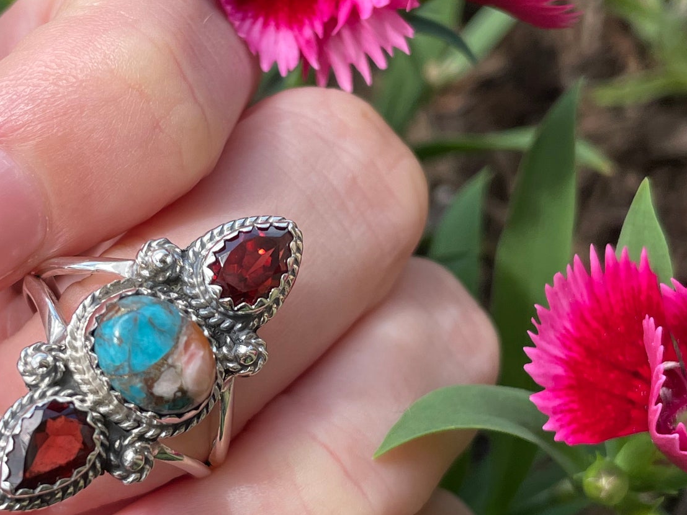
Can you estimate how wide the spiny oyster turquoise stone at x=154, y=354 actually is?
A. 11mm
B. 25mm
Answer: A.
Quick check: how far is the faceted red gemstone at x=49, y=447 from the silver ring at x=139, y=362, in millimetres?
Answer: 10mm
